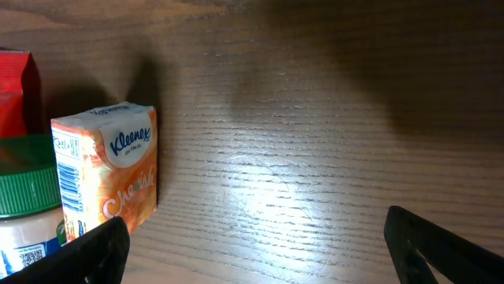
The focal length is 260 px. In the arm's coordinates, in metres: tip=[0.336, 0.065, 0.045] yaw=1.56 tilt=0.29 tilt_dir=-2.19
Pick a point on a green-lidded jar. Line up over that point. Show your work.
Green-lidded jar: pixel (32, 225)
Going straight down, the gripper lands at: (274, 175)
Error right in the image ≈ -0.118 m
Error up in the image ≈ -0.019 m
Image right, in the arm's axes = (cos(yaw), sin(yaw)) = (cos(1.56), sin(1.56)) = (0.011, 1.000)
Image up, in the arm's axes = (-sin(yaw), cos(yaw)) = (-1.000, 0.011)
Move = error right · image right + error up · image up = -0.118 · (0.011, 1.000) + (-0.019) · (-1.000, 0.011) = (0.018, -0.118) m
Target = tip + move = (0.336, 0.065) + (0.018, -0.118) = (0.354, -0.053) m
Distance to move = √(0.018² + (-0.118)²) = 0.119 m
Lined up already (within 0.02 m)? 0.119 ≥ 0.02, so no
